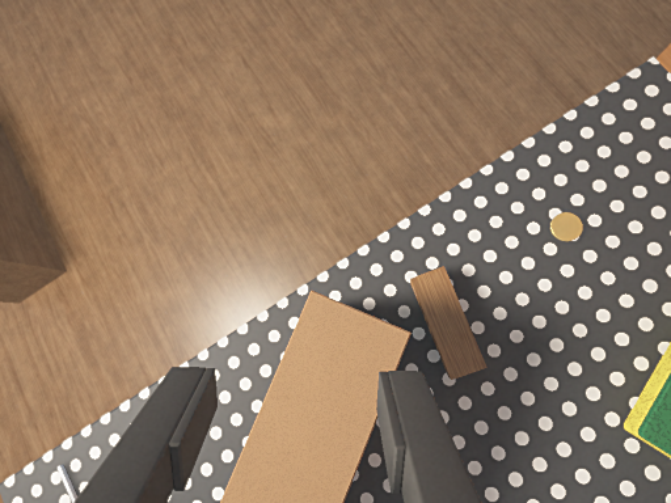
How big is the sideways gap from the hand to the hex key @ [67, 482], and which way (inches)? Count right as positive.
-8.0
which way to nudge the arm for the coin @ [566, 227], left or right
right
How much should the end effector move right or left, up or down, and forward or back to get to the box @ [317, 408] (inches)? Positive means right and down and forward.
+0.1, +2.9, +3.5
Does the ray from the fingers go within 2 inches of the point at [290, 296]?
no
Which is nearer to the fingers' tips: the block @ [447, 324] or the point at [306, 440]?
point at [306, 440]
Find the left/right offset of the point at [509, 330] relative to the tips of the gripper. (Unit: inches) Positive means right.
+5.6
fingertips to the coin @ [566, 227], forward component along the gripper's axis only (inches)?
7.9
